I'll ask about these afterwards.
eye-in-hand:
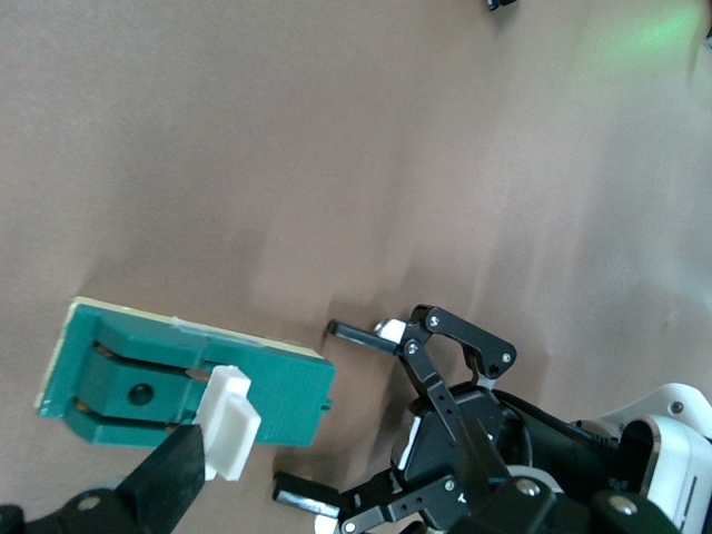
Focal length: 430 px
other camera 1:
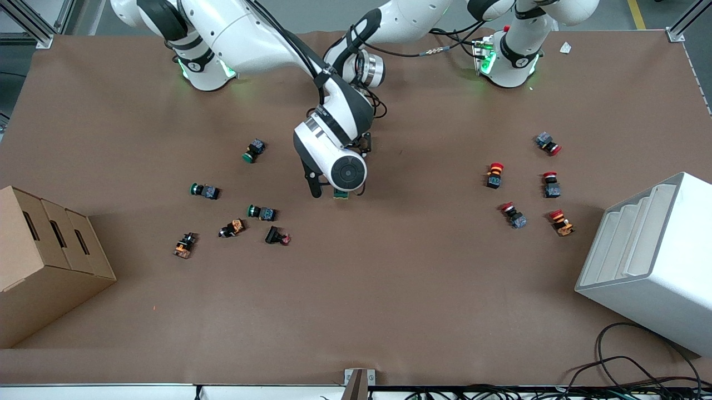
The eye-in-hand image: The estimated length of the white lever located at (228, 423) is 38 mm.
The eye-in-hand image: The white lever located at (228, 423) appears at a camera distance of 143 mm.
